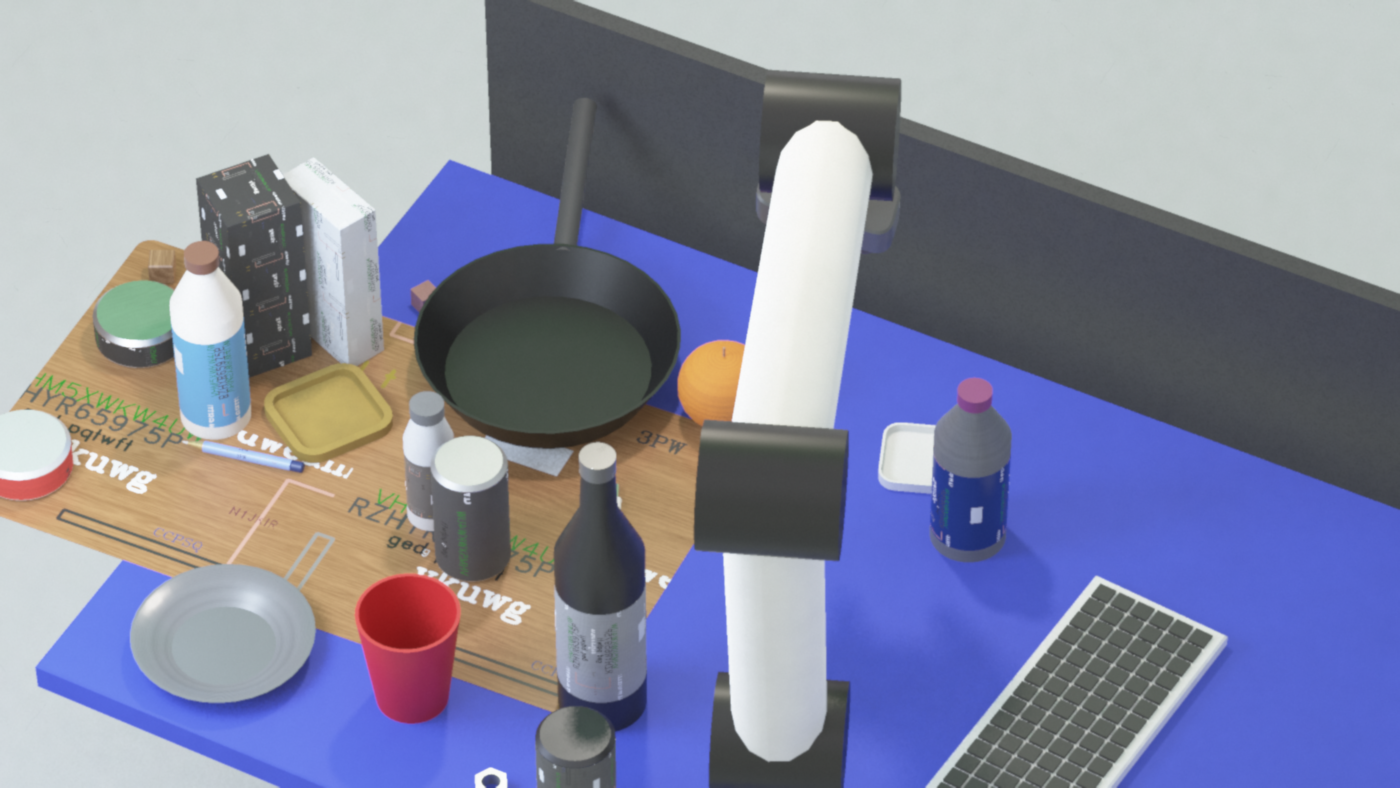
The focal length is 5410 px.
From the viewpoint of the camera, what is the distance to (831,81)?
430.5 cm

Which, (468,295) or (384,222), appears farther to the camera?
(384,222)

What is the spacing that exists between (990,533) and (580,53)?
660 millimetres

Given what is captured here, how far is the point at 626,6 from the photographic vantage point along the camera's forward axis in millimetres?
6398

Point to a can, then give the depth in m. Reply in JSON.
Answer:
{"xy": [135, 324], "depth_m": 4.870}

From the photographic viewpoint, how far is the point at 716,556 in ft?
15.489

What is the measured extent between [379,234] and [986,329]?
128.8 cm

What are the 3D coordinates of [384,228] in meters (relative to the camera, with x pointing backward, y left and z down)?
(-6.135, 0.358, -0.188)

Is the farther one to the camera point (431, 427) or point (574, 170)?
point (574, 170)

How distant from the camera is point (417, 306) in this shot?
16.168 ft

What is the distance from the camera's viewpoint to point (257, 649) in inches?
182.66

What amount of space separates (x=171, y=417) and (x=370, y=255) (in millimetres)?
233

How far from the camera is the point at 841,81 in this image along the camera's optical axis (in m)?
4.306

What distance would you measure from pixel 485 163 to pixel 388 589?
66.95 inches

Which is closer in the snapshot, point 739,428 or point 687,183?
point 739,428

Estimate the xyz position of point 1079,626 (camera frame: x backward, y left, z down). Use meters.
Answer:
(-4.641, -0.325, 0.199)

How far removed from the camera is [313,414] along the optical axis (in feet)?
15.865

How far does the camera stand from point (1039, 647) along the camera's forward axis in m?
4.629
